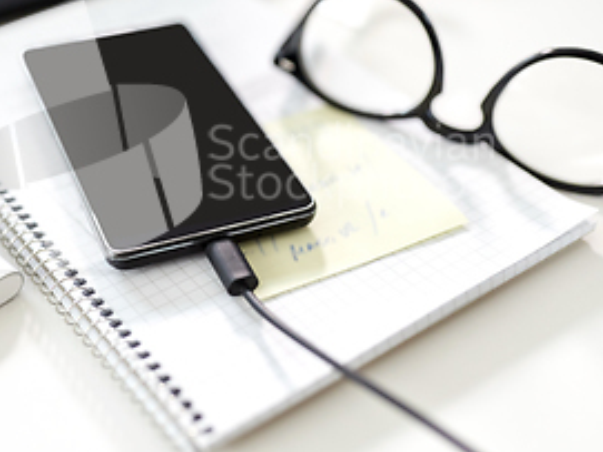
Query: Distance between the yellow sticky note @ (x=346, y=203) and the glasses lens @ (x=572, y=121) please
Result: 9.7cm
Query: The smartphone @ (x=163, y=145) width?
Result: 6.4cm
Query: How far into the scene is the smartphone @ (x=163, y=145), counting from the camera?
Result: 39.9cm
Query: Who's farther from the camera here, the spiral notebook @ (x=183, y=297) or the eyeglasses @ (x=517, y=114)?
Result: The eyeglasses
